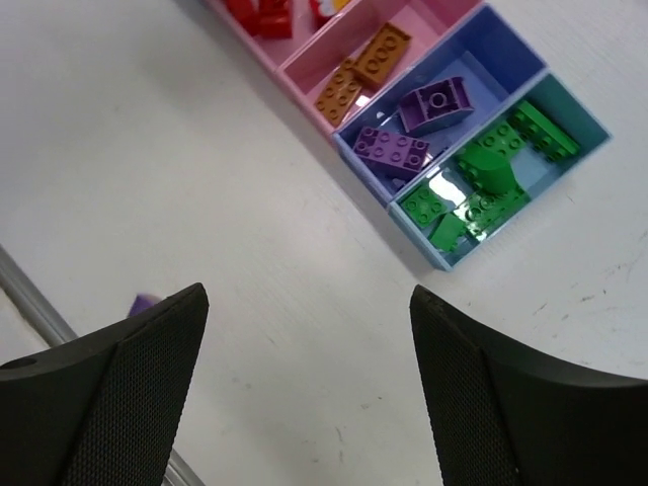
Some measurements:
Tell the distance of the fingers tips to the purple lego at 397,156.
a. 117 millimetres b. 444 millimetres c. 864 millimetres d. 228 millimetres
Answer:
d
Gripper tips nearest to the pink container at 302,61 or the red lego at 275,24?
a. the red lego b. the pink container
Answer:
b
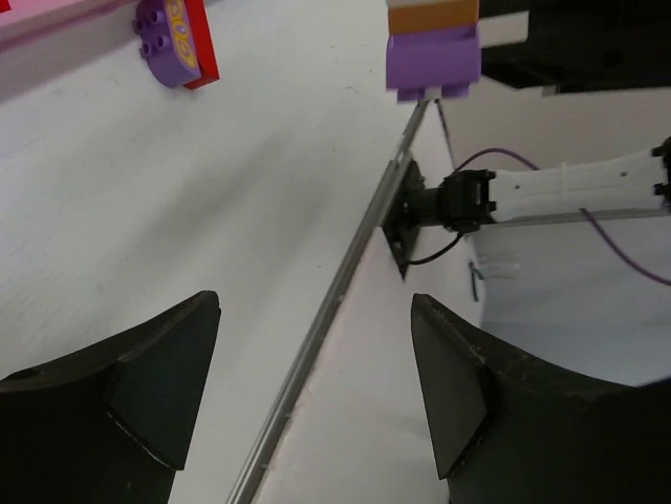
Tell the distance of the fingers tips to the orange brick.
a. 23 millimetres b. 228 millimetres c. 50 millimetres d. 107 millimetres
Answer:
d
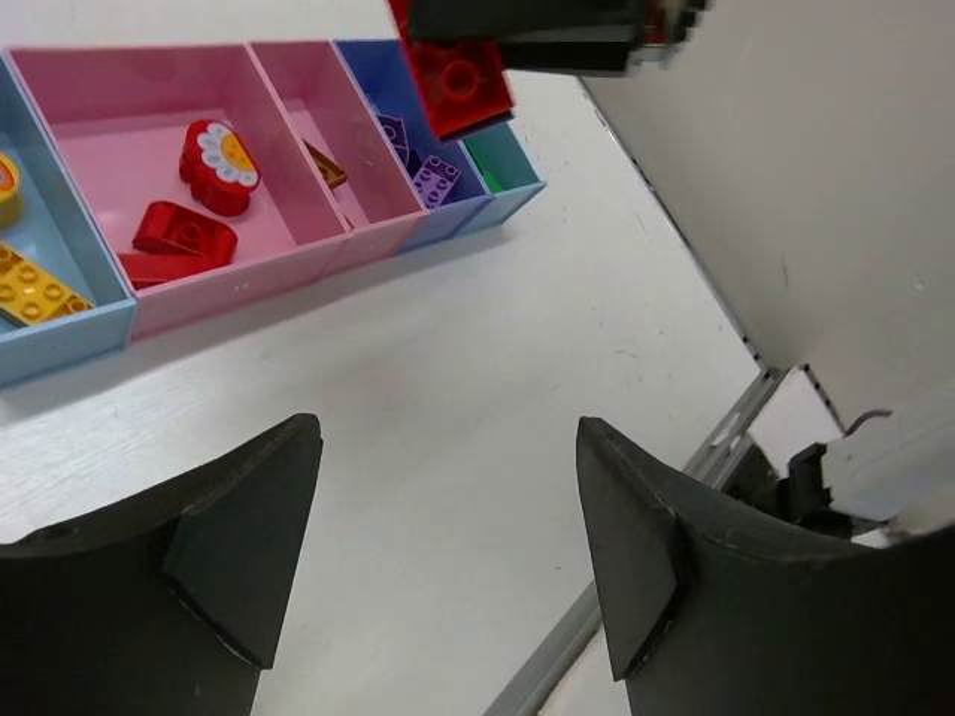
Tell the distance of the fingers tips to the purple brick at 436,178.
a. 876 millimetres b. 187 millimetres c. 404 millimetres
Answer:
c
